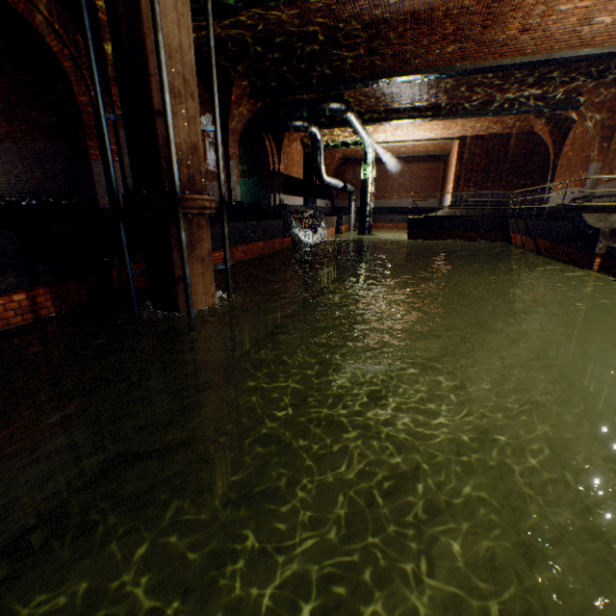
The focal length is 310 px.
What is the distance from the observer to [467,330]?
1457 centimetres

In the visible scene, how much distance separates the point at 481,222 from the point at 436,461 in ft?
45.7

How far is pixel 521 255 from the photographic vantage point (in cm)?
1381

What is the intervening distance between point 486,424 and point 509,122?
1582 centimetres

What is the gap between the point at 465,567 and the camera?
513cm

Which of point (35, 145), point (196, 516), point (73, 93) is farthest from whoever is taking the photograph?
point (35, 145)

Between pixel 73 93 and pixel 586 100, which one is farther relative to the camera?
pixel 586 100

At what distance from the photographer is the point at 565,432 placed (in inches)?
291

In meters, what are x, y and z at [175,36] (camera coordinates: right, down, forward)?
(-1.68, -3.46, 3.91)

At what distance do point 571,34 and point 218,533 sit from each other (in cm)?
1375

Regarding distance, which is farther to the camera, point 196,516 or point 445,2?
point 445,2

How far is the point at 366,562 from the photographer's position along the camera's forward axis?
5234mm

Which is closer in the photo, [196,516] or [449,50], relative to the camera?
[196,516]

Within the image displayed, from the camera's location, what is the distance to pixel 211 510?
5777 mm

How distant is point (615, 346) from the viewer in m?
7.13

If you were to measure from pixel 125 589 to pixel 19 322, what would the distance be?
4159mm

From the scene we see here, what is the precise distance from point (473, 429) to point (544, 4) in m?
10.1

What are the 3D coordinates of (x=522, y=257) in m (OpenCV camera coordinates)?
(9.50, -2.24, 13.66)

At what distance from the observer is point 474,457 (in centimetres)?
724

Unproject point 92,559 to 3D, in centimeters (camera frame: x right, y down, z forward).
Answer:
(-329, 385, 471)

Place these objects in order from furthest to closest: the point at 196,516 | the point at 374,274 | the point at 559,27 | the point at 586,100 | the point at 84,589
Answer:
the point at 374,274, the point at 586,100, the point at 559,27, the point at 196,516, the point at 84,589

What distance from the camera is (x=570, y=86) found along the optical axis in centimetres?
1119

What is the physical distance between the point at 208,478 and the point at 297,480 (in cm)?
211
